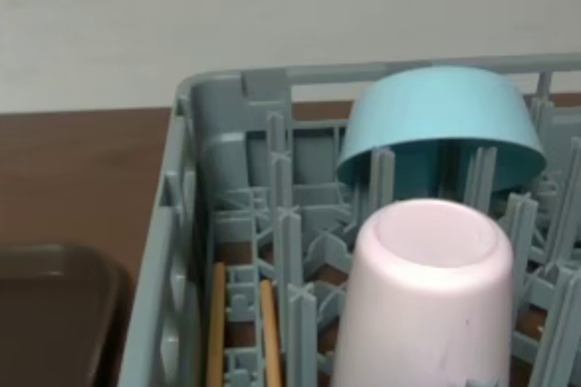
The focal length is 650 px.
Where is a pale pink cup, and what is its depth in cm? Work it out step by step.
Position in the image: (425, 330)
Edge pixels: (343, 318), (507, 345)
Size in the image = √((507 − 343)² + (345 − 318)²) = 166 px
Actual size ≈ 5.9 cm
Depth = focal length × actual size / size in the image = 650 × 5.9 / 166 = 23.1 cm
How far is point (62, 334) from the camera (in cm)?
35.3
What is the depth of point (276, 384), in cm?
28.9
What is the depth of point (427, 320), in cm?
21.9
